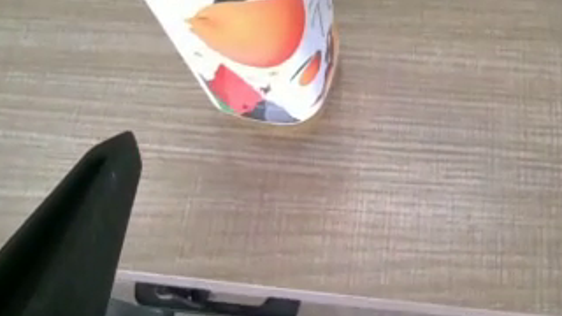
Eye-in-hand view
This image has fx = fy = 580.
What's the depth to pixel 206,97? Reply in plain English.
Pixel 206,97 lies at roughly 30.7cm from the camera.
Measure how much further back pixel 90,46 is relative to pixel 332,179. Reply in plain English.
Compared with pixel 332,179, pixel 90,46 is farther from the lens by 5.7cm.
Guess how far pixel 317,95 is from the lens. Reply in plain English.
Pixel 317,95 lies at roughly 26.9cm from the camera.
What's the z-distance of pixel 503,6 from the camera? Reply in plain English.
Looking through the camera, pixel 503,6 is about 30.1cm away.
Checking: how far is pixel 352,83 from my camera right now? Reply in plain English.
Pixel 352,83 is at a depth of 29.7cm.
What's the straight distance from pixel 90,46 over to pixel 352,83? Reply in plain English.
Pixel 352,83 lies at a distance from pixel 90,46 of about 15.2cm.
